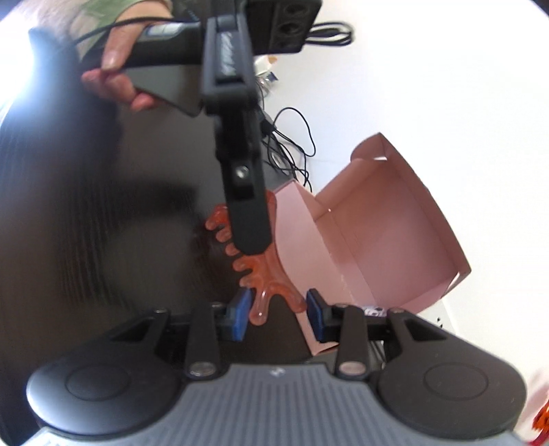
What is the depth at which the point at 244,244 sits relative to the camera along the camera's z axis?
0.135 metres

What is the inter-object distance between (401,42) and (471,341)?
0.842m

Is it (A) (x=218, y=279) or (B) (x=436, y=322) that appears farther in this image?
(B) (x=436, y=322)

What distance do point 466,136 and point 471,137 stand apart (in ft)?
0.048

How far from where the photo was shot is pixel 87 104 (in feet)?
0.440

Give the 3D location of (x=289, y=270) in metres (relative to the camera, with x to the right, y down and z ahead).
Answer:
(0.013, 0.036, 0.262)

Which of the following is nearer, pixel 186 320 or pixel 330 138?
pixel 186 320

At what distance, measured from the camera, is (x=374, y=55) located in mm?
579

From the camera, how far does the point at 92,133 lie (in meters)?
0.131

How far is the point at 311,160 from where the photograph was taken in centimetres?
63.3

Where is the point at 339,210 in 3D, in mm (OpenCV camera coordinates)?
(89, -36, 356)

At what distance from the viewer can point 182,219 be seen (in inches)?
6.94

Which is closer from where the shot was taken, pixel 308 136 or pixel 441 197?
pixel 441 197

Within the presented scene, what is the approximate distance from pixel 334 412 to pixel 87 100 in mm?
229

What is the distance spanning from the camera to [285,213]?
285 mm

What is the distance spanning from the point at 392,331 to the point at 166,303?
0.369 feet

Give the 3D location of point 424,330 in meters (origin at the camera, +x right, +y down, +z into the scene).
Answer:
(0.052, 0.034, 0.075)

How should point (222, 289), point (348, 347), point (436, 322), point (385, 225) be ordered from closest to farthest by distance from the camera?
point (348, 347) → point (222, 289) → point (385, 225) → point (436, 322)

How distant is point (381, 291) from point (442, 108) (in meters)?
0.522

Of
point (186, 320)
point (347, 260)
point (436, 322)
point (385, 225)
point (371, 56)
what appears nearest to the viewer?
point (186, 320)

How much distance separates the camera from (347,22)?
0.626 metres

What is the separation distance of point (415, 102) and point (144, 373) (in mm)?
720

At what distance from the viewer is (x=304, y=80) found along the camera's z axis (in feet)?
2.209
